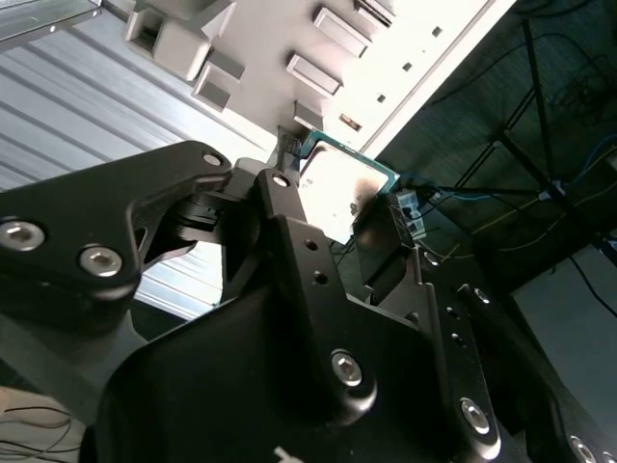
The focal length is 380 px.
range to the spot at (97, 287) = 6 centimeters
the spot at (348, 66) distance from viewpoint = 38 centimeters
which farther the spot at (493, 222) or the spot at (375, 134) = The spot at (493, 222)
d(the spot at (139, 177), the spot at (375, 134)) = 38 centimeters
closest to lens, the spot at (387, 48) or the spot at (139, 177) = The spot at (139, 177)
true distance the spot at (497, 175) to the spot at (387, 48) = 119 centimeters
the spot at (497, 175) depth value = 138 centimeters
